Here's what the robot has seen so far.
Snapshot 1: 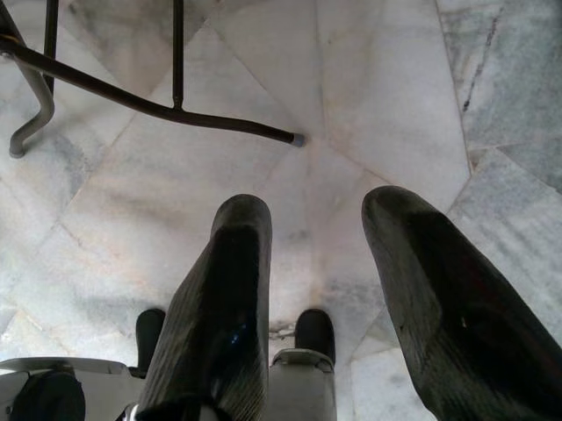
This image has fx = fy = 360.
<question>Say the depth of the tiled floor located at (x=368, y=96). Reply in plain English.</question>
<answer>In this image, the depth of the tiled floor located at (x=368, y=96) is roughly 27.5 inches.</answer>
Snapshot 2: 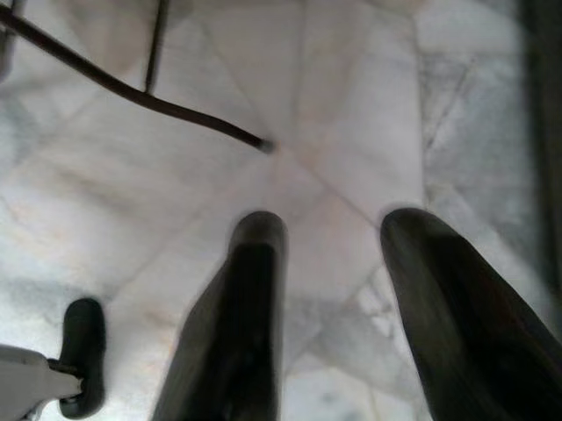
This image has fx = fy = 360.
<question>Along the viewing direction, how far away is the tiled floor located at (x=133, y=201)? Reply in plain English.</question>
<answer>The depth of the tiled floor located at (x=133, y=201) is 26.5 inches.</answer>
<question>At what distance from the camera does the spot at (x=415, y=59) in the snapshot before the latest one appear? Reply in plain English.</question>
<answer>Seen from the camera, the spot at (x=415, y=59) in the snapshot before the latest one lies at a depth of 27.6 inches.</answer>
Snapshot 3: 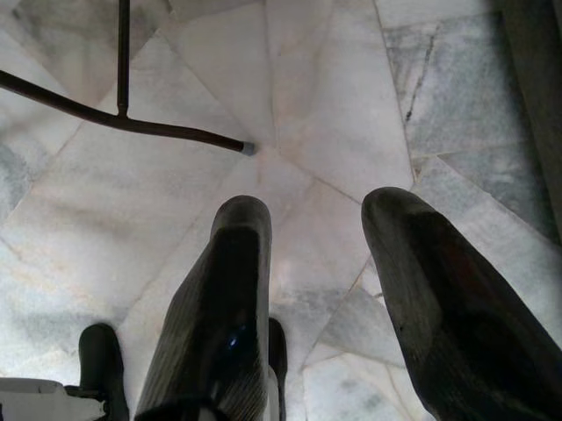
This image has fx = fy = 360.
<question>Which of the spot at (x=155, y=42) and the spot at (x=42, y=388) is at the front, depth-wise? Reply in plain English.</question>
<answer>Between the spot at (x=155, y=42) and the spot at (x=42, y=388), the one that comes first in depth is the spot at (x=42, y=388).</answer>
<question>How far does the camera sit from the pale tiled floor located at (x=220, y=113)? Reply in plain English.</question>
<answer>The estimated depth of the pale tiled floor located at (x=220, y=113) from the camera is 28.5 inches.</answer>
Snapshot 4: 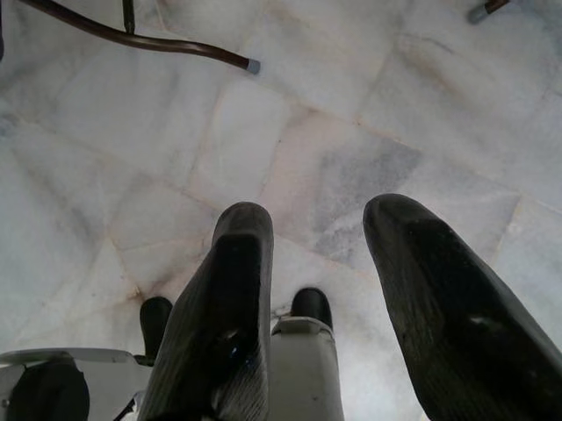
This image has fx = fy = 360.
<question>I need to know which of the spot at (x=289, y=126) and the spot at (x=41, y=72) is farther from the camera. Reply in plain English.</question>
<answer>Of the pair the spot at (x=289, y=126) and the spot at (x=41, y=72), the one farther out is the spot at (x=41, y=72).</answer>
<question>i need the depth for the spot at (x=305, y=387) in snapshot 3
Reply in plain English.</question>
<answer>Seen from the camera, the spot at (x=305, y=387) in snapshot 3 lies at a depth of 25.0 inches.</answer>
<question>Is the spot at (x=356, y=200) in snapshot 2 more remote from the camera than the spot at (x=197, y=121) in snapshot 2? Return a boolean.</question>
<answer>True</answer>
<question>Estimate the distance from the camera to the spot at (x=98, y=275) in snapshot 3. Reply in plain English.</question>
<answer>The distance from the camera to the spot at (x=98, y=275) in snapshot 3 comes out to 26.6 inches.</answer>
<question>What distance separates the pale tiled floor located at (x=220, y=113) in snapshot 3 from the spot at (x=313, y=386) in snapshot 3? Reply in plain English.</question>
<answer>The spot at (x=313, y=386) in snapshot 3 lies at a distance from the pale tiled floor located at (x=220, y=113) in snapshot 3 of about 21.8 inches.</answer>
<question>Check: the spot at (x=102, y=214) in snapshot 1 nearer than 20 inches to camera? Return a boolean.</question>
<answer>False</answer>
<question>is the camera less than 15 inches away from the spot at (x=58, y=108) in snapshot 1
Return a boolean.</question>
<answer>False</answer>
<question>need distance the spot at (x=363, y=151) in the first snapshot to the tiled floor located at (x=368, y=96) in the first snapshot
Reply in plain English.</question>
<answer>The estimated distance from the tiled floor located at (x=368, y=96) in the first snapshot to the spot at (x=363, y=151) in the first snapshot is 4.4 inches.</answer>
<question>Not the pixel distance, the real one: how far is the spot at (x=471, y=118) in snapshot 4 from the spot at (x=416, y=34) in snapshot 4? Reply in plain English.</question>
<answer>The distance of the spot at (x=471, y=118) in snapshot 4 from the spot at (x=416, y=34) in snapshot 4 is about 7.6 inches.</answer>
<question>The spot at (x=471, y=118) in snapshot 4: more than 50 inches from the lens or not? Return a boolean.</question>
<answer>False</answer>
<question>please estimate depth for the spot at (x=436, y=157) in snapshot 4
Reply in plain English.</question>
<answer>Along the camera's viewing axis, the spot at (x=436, y=157) in snapshot 4 is 25.4 inches out.</answer>
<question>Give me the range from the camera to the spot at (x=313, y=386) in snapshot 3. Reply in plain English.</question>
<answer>The distance between the lens and the spot at (x=313, y=386) in snapshot 3 is 25.0 inches.</answer>
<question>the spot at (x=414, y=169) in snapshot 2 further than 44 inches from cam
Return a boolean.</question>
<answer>False</answer>
